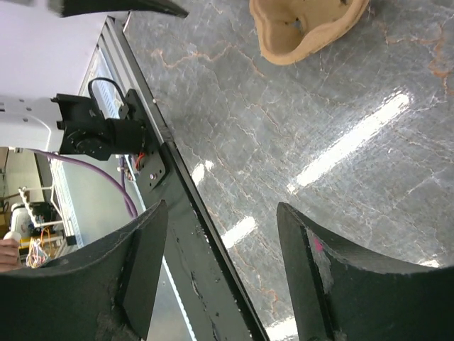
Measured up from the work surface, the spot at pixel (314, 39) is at 4.8 centimeters.
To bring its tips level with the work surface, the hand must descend 16.4 centimeters.
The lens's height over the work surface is 27.0 centimeters.
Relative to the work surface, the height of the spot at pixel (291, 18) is 1.7 centimeters.
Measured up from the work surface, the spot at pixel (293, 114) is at 0.0 centimeters.
